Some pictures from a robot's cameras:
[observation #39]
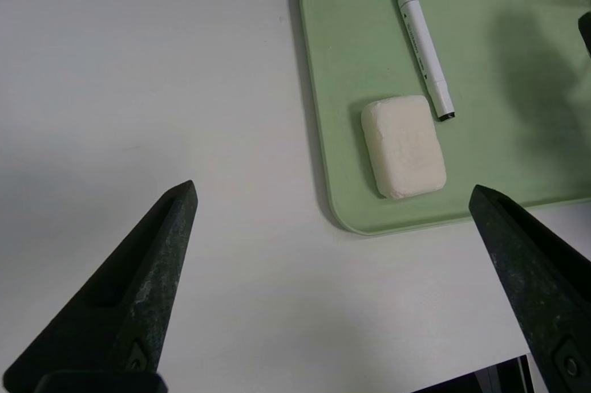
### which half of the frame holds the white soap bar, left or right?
right

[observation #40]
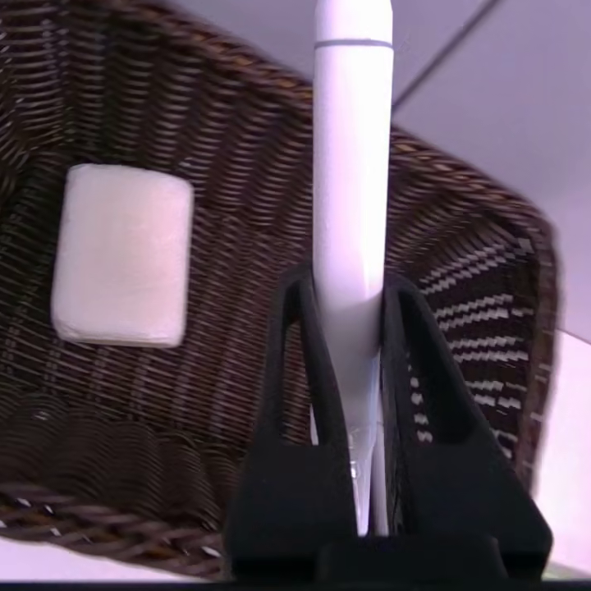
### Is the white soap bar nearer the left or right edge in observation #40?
left

